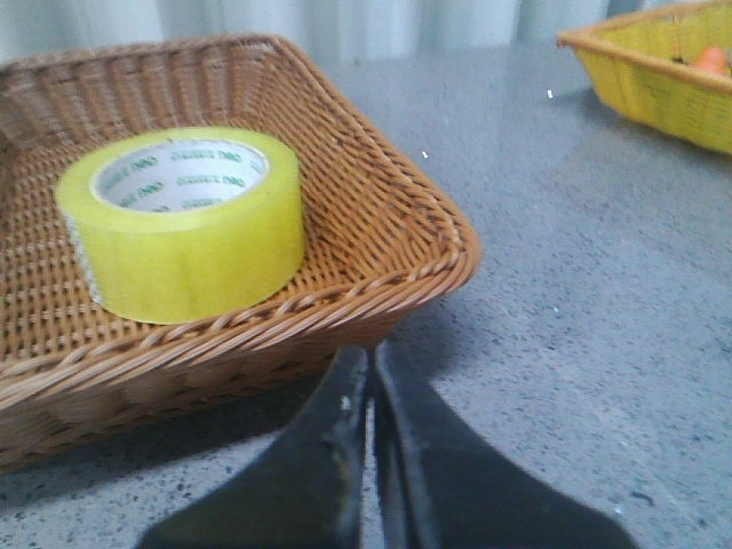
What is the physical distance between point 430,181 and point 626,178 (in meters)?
0.212

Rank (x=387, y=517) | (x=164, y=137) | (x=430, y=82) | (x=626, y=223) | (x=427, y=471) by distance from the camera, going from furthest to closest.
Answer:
(x=430, y=82) > (x=626, y=223) > (x=164, y=137) > (x=387, y=517) > (x=427, y=471)

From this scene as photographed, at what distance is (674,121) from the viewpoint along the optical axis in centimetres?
42.4

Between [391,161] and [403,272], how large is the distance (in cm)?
9.5

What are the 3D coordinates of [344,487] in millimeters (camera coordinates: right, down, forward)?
(-2, 26, 62)

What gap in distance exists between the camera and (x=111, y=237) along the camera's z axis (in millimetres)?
237

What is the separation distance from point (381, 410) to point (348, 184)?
232 millimetres

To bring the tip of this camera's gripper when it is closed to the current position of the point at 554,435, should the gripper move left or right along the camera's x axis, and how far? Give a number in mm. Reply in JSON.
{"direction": "right", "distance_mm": 76}

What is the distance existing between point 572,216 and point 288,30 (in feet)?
1.330

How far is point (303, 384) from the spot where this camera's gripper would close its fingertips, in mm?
137

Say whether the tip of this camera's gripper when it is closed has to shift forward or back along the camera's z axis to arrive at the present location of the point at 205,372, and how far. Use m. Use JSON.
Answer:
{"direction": "forward", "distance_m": 0.081}

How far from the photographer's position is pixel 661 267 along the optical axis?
0.322 metres

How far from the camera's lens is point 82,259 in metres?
0.257

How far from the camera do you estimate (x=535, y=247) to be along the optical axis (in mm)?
337

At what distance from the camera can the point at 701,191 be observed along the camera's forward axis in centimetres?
39.2

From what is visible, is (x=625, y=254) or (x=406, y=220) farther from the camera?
(x=625, y=254)

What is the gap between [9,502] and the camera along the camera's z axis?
0.203 m

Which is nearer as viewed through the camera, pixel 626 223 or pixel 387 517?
pixel 387 517

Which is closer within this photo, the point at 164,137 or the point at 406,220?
the point at 406,220

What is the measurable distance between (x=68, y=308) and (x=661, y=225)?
0.342 m

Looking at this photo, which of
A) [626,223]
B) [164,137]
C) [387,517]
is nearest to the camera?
[387,517]

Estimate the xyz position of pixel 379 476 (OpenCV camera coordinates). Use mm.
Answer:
(2, 40, 102)

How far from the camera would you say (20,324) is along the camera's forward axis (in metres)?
0.265

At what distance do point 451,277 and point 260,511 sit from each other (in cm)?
15.7

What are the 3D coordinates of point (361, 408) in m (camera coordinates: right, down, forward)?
(-0.001, 0.025, 0.089)

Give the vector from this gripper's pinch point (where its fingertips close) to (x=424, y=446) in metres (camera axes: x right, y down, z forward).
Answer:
(0.008, -0.008, -0.043)

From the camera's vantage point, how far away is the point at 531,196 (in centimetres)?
38.7
